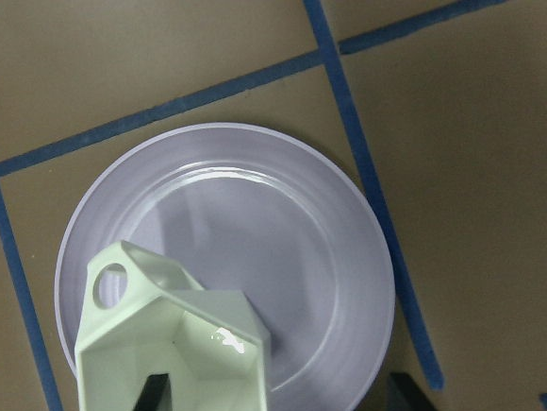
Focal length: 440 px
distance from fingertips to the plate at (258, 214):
6 inches
